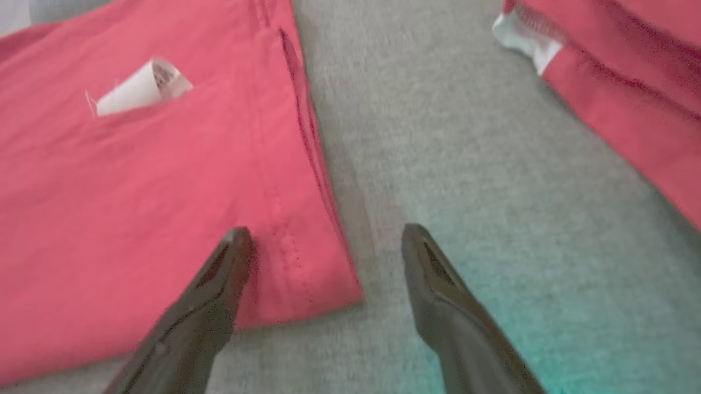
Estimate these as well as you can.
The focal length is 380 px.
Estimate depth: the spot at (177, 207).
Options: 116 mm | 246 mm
116 mm
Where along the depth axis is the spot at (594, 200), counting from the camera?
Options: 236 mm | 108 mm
108 mm
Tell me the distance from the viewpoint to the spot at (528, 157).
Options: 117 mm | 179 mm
117 mm
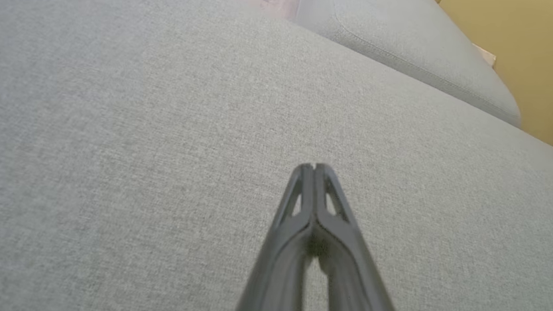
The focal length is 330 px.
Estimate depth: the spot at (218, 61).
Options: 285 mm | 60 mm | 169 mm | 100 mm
285 mm
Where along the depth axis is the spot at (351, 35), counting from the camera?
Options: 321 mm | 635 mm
635 mm
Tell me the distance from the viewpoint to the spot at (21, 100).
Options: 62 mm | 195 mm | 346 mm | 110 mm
195 mm
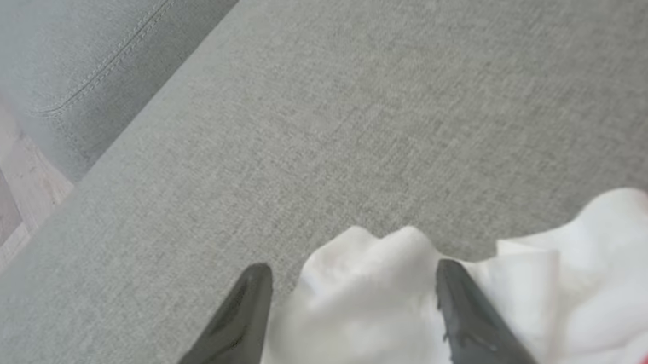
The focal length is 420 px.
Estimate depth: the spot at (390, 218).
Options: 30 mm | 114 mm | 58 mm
114 mm
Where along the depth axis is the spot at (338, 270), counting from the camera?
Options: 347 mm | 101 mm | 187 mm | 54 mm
101 mm
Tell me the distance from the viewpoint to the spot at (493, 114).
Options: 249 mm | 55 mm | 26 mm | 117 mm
117 mm
